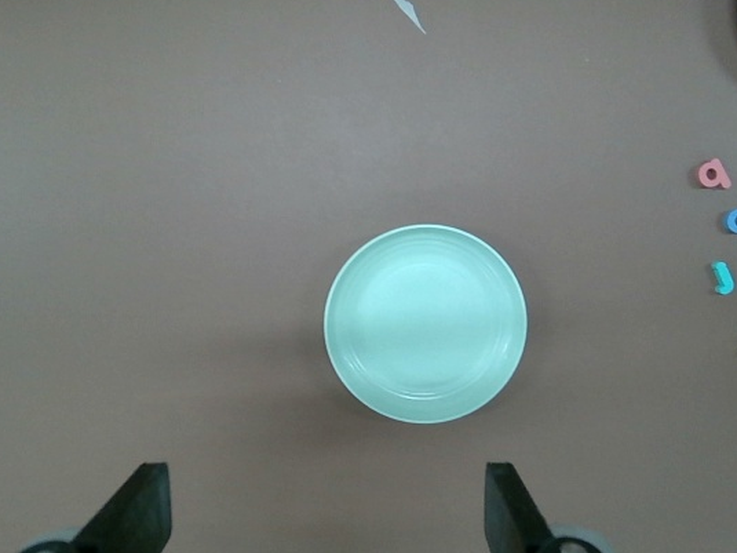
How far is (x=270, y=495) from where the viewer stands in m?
0.569

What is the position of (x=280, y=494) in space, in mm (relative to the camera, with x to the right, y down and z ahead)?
(-94, 233, 569)

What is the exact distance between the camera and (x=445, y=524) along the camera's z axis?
1.876ft

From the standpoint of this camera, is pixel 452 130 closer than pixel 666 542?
Yes

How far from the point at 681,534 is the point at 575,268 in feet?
1.023

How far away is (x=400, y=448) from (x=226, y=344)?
0.212 m

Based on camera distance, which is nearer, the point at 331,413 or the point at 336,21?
the point at 336,21

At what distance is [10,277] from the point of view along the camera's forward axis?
544 mm

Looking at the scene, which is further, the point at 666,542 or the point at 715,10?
the point at 666,542

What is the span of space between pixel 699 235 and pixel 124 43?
0.604 meters

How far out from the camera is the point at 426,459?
0.564 metres

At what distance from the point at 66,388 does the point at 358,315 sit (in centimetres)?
31.9

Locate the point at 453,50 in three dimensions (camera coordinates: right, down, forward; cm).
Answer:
(8.3, -22.0, 51.8)

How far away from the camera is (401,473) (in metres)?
0.566

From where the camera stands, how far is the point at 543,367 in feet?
1.814

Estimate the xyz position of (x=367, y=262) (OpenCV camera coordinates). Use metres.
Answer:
(-0.002, -0.014, 0.527)

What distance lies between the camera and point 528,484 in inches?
22.31

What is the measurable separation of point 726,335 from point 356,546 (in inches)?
17.57

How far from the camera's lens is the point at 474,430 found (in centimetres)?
56.0

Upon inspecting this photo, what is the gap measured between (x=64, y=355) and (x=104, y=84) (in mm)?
280

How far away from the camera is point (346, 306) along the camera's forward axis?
1.751 ft
